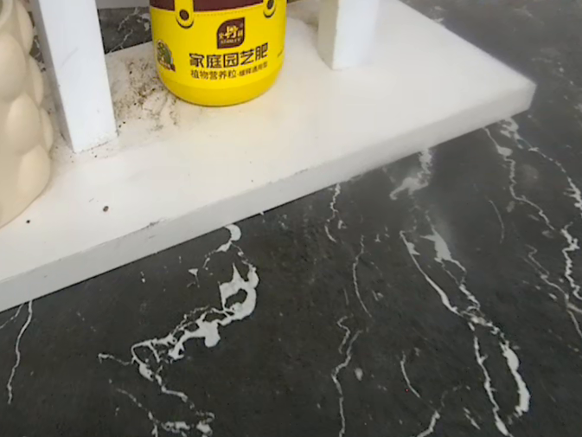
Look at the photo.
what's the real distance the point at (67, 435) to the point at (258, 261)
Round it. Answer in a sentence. My estimate is 10 cm.
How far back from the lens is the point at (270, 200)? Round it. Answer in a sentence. Its depth is about 28 cm.
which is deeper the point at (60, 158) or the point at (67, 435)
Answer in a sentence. The point at (60, 158) is farther.
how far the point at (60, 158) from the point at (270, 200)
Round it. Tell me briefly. Close to 11 cm.
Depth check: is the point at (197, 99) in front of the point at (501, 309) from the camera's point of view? no
